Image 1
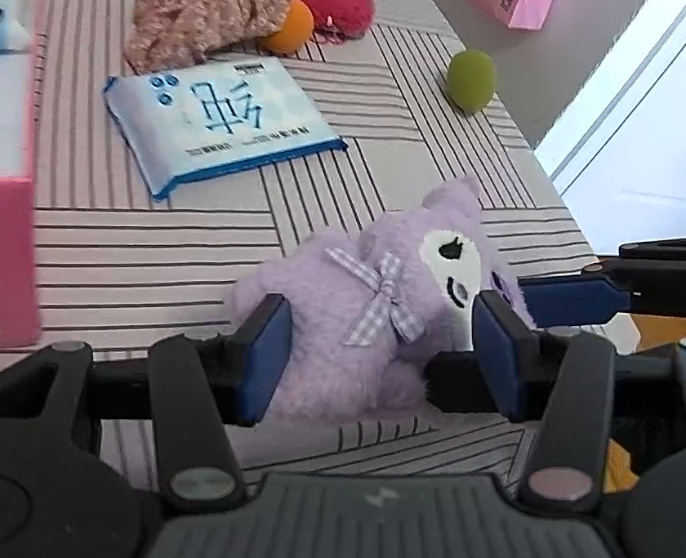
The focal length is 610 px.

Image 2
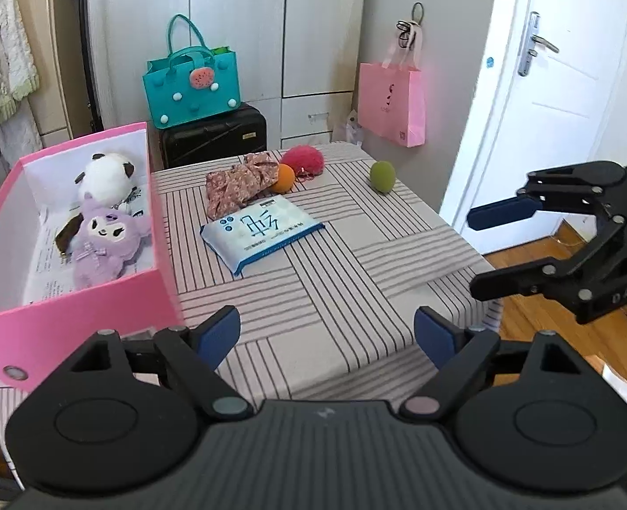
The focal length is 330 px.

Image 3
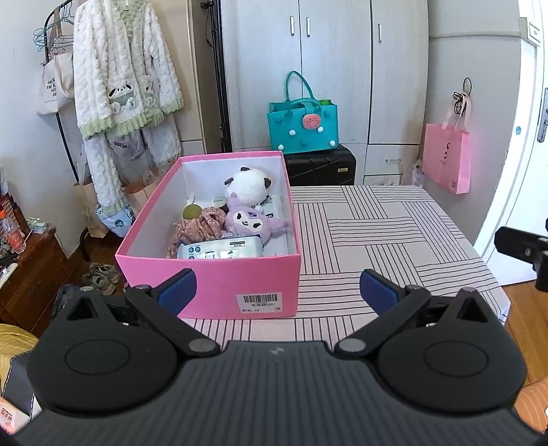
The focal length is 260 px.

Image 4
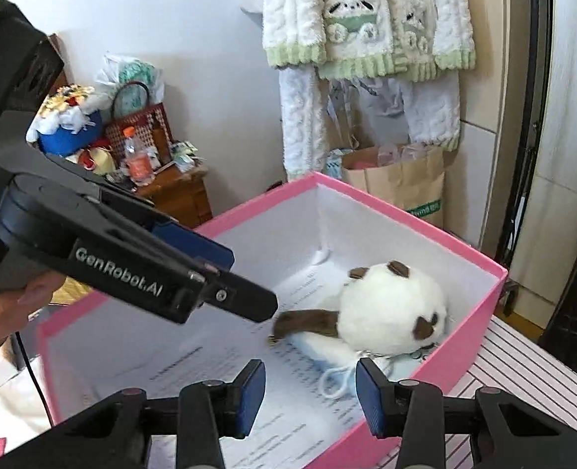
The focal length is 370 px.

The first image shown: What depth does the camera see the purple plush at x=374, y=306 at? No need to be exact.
That's 16 cm.
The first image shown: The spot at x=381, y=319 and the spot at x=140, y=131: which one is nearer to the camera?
The spot at x=381, y=319 is closer.
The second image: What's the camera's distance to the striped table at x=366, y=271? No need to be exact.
Its depth is about 36 cm.
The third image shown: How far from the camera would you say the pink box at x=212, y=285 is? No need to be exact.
That's 26 cm.
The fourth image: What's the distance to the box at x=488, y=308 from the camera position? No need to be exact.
The depth is 22 cm.
